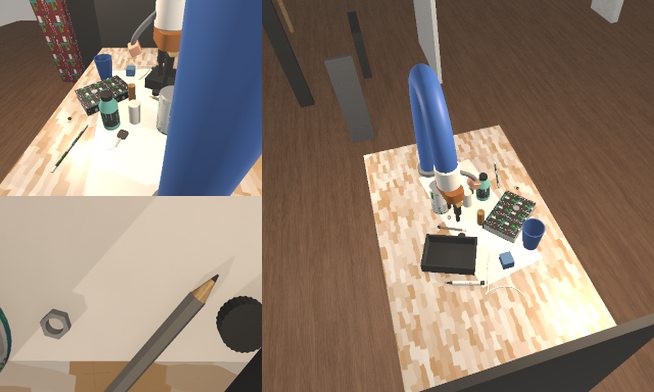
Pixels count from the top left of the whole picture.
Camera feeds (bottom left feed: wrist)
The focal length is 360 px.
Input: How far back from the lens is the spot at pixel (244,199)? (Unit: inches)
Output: around 6.7 in
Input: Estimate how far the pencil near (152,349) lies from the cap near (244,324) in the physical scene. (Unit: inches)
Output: around 1.9 in
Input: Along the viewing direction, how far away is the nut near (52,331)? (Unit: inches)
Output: around 7.5 in
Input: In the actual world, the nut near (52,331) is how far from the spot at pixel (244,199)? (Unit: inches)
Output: around 4.5 in
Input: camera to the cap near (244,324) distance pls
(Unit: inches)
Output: around 6.9 in
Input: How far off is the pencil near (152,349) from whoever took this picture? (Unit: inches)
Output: around 7.3 in
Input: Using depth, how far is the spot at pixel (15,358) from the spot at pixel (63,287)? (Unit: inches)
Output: around 1.9 in
